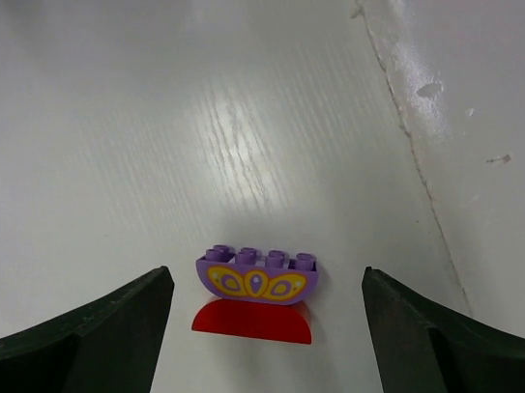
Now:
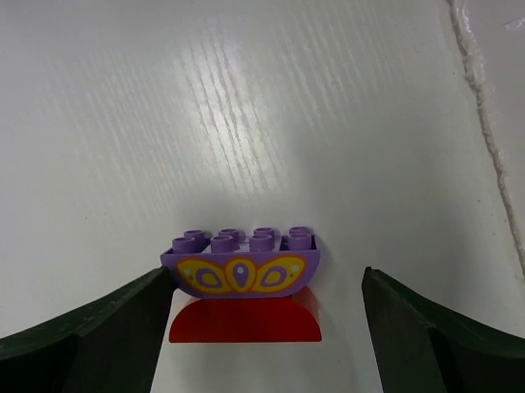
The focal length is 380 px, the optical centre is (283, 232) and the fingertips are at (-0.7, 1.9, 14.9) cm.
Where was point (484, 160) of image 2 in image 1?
[420, 189]
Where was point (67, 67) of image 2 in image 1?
[95, 120]
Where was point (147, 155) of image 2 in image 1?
[155, 186]
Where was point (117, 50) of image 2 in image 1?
[134, 108]
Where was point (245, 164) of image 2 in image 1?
[231, 194]
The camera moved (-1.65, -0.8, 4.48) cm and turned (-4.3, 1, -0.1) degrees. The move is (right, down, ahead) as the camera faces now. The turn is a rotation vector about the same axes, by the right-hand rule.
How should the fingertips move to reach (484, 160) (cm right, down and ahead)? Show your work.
Same point in image 1: (420, 189)
Lens distortion: small
Corrected for the turn = (420, 189) rotated by (4.3, -1, 0.1) degrees = (414, 160)
Disparity in x = 414 - 484 = -70 px
Pixels from centre = 414 - 283 = 131 px
Depth = (focal length * move right - pixels from centre * move ahead) / disparity = (380 * (-1.65) - 131 * 4.48) / (-70) = (-627 - 586.88) / (-70) = -1213.88 / (-70) = 17.3 cm
Right of the camera: about 9.3 cm
Down from the camera: about -3.3 cm
From the fingertips = (right, down, depth) - fingertips = (9.3, -3.3, 17.3) - (-0.7, 1.9, 14.9) = (10.0, -5.2, 2.4) cm
Would closing now pinch that exact spot? no
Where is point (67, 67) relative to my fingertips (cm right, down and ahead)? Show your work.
Same point in image 1: (95, 120)
Lens distortion: small
Corrected for the turn = (95, 120) rotated by (4.3, -1, 0.1) degrees = (82, 87)
Disparity in y = 87 - 67 = 20 px
Pixels from centre = 87 - 232 = -145 px
Depth = (focal length * move down - pixels from centre * move ahead) / disparity = (380 * (-0.8) - (-145) * 4.48) / 20 = (-304 - (-649.6)) / 20 = 345.6 / 20 = 17.3 cm
Right of the camera: about -10.0 cm
Down from the camera: about -7.6 cm
From the fingertips = (right, down, depth) - fingertips = (-10.0, -7.6, 17.3) - (-0.7, 1.9, 14.9) = (-9.3, -9.5, 2.4) cm
Would closing now pinch that exact spot? no
